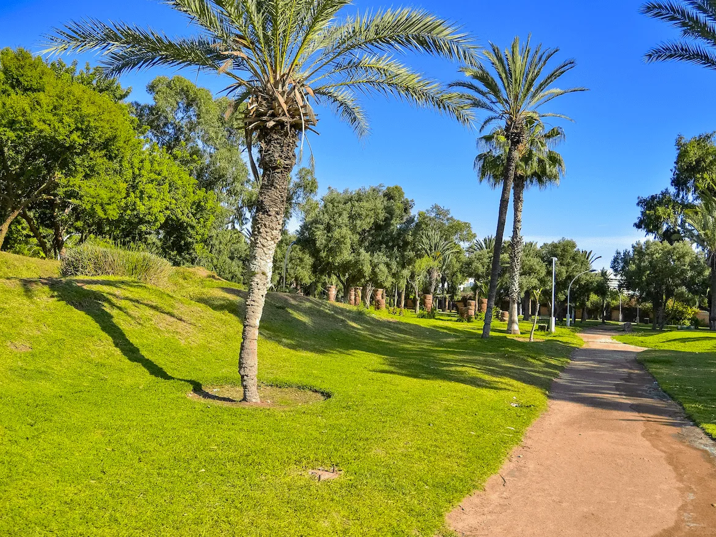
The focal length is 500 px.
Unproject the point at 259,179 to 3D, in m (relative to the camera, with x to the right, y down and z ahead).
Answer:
(-1.59, -1.43, 8.11)

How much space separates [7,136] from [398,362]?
1718 centimetres

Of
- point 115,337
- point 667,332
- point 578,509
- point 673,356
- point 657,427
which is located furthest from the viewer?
point 667,332

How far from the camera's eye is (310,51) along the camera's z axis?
8.70 metres

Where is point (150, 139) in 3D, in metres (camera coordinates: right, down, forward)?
(-13.45, -8.42, 32.94)

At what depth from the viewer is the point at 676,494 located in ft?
16.3

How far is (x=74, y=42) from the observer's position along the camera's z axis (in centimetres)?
826

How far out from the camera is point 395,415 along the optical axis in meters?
7.36

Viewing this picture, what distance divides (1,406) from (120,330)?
4407 millimetres

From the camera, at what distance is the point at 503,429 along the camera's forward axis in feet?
23.9

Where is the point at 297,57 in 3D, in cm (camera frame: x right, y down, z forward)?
(-98, -347, 824)

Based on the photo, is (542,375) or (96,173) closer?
(542,375)

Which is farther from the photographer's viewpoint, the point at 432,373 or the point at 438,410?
the point at 432,373

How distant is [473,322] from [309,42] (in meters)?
31.2

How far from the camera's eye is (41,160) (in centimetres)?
2159

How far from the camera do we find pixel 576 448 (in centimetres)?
662

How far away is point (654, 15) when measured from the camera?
1178 cm

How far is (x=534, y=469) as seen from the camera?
18.9 ft

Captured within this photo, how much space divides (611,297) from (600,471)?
2924 inches

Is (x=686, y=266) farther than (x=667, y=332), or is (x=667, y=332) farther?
(x=686, y=266)

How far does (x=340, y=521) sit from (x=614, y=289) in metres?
73.2

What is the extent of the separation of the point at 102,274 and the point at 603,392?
13039mm

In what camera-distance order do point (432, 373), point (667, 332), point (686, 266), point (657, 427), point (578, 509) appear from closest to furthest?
point (578, 509) < point (657, 427) < point (432, 373) < point (667, 332) < point (686, 266)
